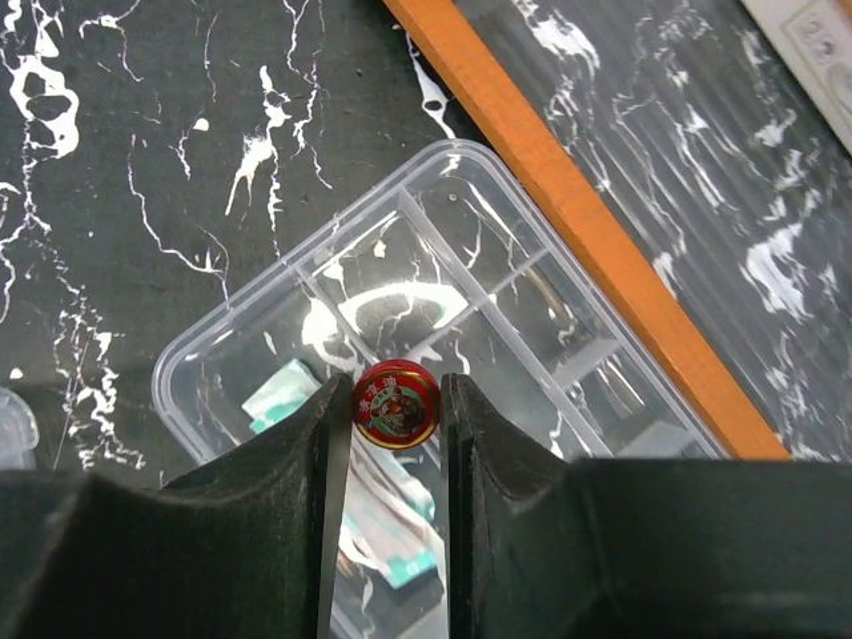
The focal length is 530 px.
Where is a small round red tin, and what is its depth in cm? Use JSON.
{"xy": [394, 409], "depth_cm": 14.7}
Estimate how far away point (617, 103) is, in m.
0.224
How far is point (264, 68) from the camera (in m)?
0.218
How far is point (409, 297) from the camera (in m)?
0.219
